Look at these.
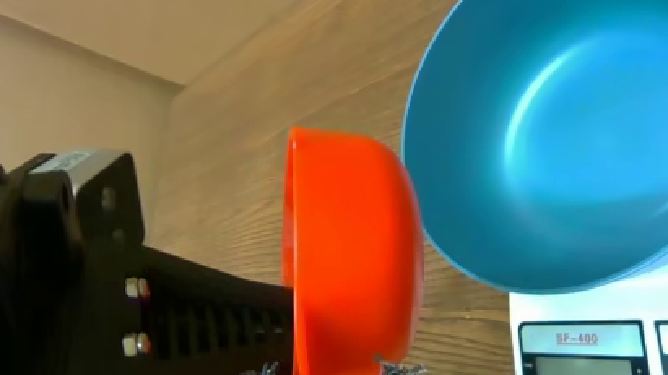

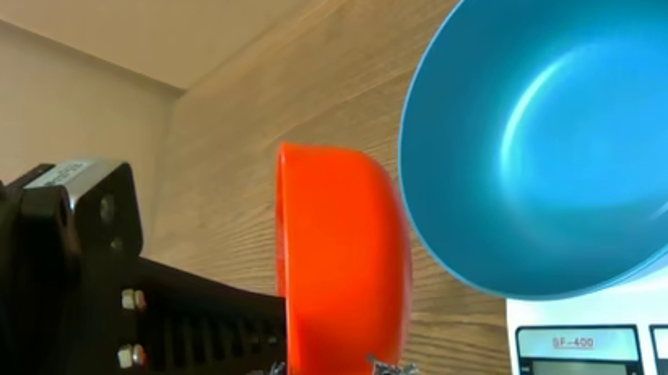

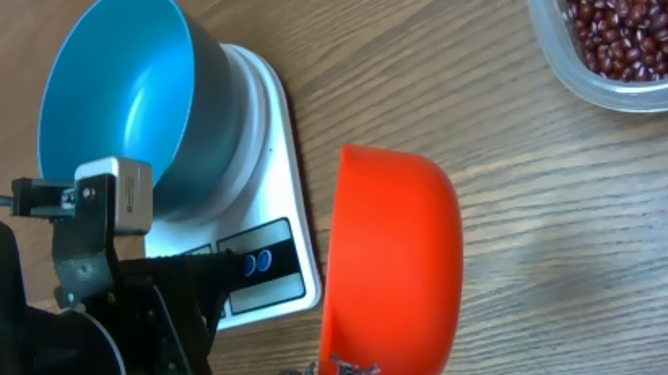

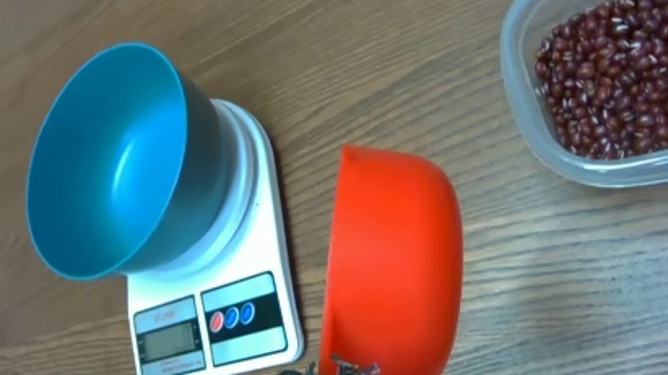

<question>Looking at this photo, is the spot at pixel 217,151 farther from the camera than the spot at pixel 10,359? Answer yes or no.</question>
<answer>No</answer>
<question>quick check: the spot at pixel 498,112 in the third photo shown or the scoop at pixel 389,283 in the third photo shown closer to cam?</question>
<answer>The scoop at pixel 389,283 in the third photo shown</answer>
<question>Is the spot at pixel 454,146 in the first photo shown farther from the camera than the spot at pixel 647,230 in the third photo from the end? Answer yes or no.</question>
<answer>Yes</answer>
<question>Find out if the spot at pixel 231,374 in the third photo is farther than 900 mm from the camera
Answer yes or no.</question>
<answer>No</answer>
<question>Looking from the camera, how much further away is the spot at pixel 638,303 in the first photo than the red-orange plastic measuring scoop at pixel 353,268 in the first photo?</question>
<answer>148 mm</answer>
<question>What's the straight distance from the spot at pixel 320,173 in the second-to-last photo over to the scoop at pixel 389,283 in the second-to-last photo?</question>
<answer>276 mm</answer>
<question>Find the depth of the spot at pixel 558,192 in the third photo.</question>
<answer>287 mm</answer>
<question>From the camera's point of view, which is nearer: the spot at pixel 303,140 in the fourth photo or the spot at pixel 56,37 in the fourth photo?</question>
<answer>The spot at pixel 303,140 in the fourth photo</answer>
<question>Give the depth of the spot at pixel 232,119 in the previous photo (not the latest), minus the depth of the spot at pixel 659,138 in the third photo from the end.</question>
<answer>100 mm</answer>
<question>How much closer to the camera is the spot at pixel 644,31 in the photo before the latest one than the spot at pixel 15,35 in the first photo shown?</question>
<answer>541 mm</answer>
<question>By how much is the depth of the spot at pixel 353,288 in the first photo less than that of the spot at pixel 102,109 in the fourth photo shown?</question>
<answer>310 mm</answer>
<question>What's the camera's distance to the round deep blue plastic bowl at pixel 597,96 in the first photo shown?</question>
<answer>275 mm</answer>
